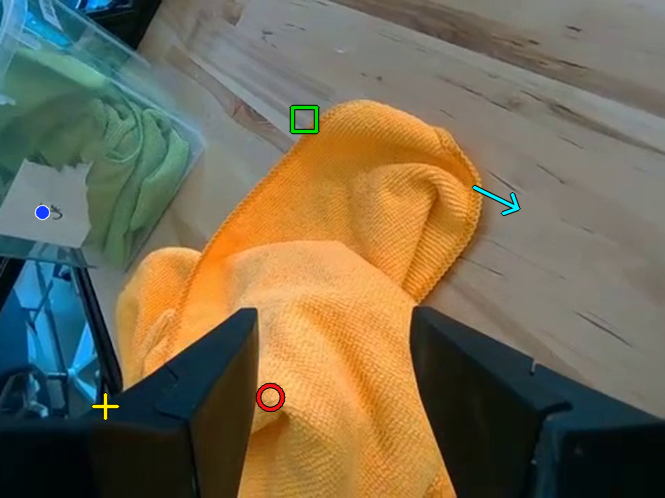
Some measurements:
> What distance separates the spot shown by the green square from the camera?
28.8 cm
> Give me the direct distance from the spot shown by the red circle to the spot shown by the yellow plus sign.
9.5 cm
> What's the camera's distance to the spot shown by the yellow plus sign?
5.9 cm
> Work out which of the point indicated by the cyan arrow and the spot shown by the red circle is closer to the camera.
the spot shown by the red circle
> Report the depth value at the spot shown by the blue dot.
30.4 cm
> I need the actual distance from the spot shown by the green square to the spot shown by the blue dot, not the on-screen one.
19.7 cm
